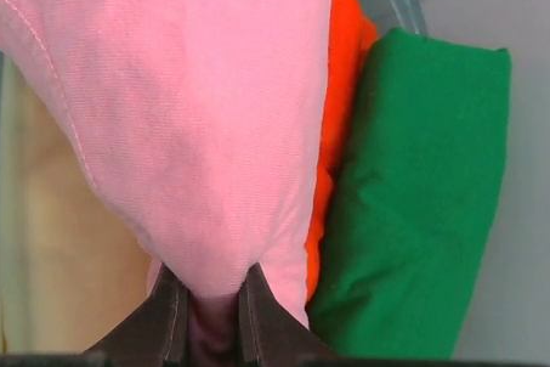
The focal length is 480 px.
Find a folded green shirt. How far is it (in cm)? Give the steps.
Position in the image: (420, 193)
Opposite edges: (337, 182), (493, 218)
Apparent size = √((493 − 337)² + (218 − 182)²) = 160 px
Real size ≈ 8.4 cm
Depth = focal length × real size ÷ apparent size = 480 × 8.4 ÷ 160 = 25.2 cm
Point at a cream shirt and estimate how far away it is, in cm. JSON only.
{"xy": [64, 253], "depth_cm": 17.6}
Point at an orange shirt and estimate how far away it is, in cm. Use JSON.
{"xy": [346, 48], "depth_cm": 22.9}
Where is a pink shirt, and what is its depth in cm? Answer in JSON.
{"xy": [185, 96], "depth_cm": 11.0}
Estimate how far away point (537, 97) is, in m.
0.263
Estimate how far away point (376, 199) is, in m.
0.228
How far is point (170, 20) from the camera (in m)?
0.109
